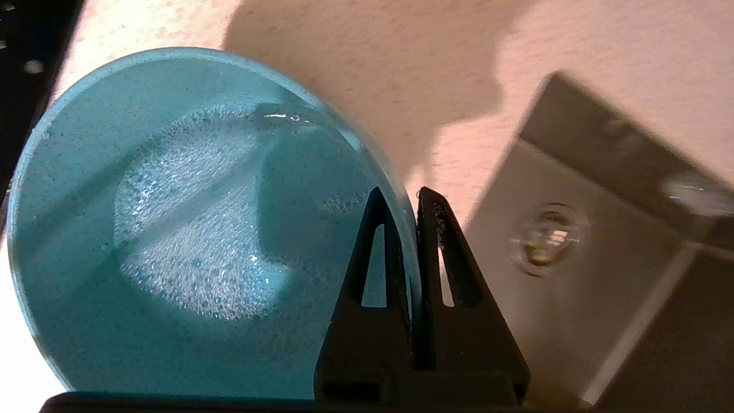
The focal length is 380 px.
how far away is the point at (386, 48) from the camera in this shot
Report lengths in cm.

25.4 centimeters

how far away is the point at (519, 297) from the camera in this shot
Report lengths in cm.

61.1 centimeters

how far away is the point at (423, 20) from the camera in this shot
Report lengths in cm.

25.5 centimeters

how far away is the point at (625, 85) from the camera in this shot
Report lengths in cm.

30.7 centimeters

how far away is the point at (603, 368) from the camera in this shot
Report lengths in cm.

66.9 centimeters

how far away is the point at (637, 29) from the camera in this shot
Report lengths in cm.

29.5 centimeters

